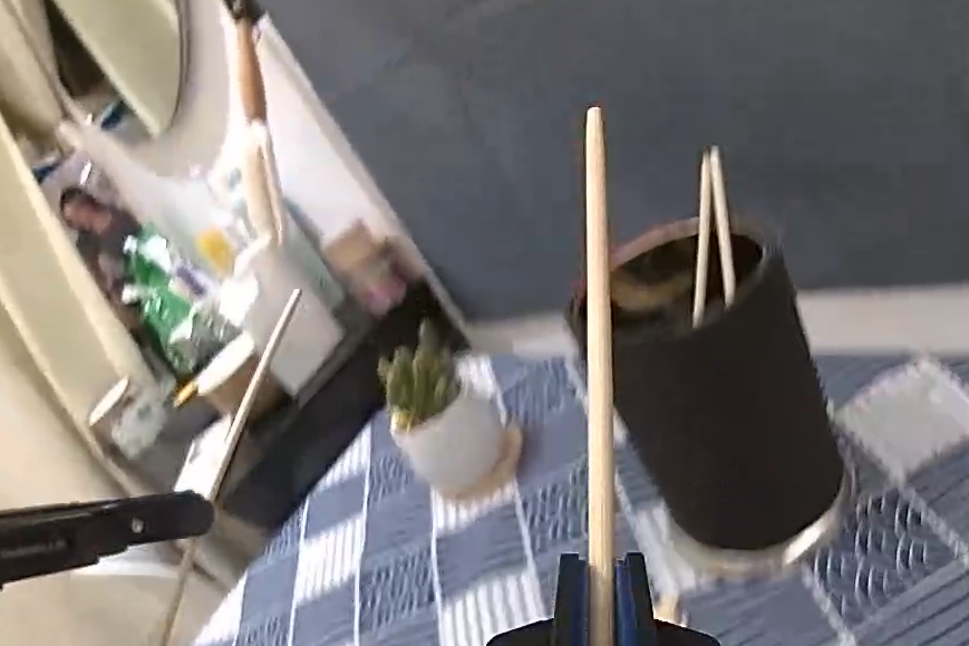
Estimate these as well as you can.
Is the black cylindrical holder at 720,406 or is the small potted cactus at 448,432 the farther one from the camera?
The small potted cactus sits farther back.

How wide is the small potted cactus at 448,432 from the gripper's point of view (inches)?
It's about 2.7 inches across.

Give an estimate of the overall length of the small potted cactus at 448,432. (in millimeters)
Approximately 118 millimeters.

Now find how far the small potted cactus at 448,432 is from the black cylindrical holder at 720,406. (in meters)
Approximately 0.252 meters.

